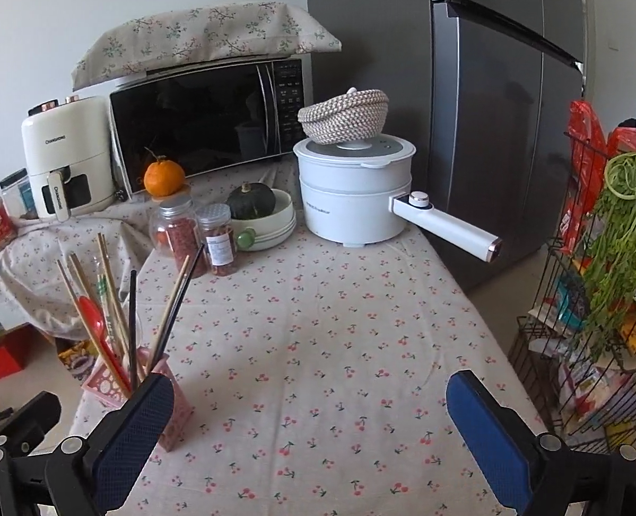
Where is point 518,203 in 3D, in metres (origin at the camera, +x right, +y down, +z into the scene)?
(0.611, -0.177, 0.856)

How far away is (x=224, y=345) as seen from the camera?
1.434 ft

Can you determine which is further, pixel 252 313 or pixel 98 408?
pixel 252 313

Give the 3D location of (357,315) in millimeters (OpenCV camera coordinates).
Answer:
(59, 86, 481)

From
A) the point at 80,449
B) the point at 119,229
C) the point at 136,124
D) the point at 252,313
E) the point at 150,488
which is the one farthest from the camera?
the point at 119,229

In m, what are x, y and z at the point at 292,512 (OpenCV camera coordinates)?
(-0.024, 0.239, 0.240)

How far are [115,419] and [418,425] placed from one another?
0.327 meters

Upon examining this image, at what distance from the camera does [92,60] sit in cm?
43.0

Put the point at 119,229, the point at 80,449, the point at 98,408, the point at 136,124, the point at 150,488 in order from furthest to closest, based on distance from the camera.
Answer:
the point at 119,229
the point at 136,124
the point at 98,408
the point at 150,488
the point at 80,449

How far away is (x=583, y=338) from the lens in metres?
0.348

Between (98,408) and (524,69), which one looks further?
(524,69)

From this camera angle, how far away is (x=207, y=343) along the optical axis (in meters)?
0.442

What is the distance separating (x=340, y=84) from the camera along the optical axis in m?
0.871

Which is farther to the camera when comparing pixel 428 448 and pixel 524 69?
pixel 524 69

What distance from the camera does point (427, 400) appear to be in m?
0.343

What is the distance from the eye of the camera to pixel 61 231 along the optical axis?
60.4 cm

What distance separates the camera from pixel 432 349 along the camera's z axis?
41.1 centimetres

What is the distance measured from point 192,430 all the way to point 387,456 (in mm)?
222

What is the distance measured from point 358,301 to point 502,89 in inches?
24.14

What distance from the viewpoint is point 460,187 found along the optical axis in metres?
0.680

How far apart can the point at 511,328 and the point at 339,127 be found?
2.397 feet

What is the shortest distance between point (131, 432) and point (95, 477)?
0.072ft

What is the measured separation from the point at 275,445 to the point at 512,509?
26.4 centimetres
